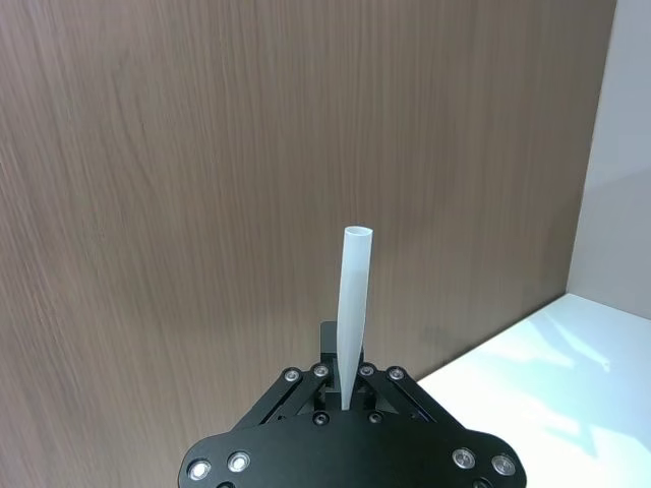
Prompt: Where along the depth axis is the straw located at (357, 305), counting from the camera (cm)? Return JSON.
Response: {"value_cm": 15}

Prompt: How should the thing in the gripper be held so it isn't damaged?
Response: Grip it gently, since it looks like a thin hollow tube that could be crushed.

Prompt: Tell me by how much the surface at (547, 391) is farther from the camera than the surface at (151, 22). In cm, please. Return JSON.
Response: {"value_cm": 26}

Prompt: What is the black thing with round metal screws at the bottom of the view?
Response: A robot gripper

Prompt: Relative to the camera, is the surface at (227, 266) farther off than the surface at (525, 419)? Return JSON.
Response: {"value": false}

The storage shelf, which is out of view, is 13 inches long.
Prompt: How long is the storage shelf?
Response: 13 inches

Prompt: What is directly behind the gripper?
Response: A brown wood-grain panel is behind the gripper.

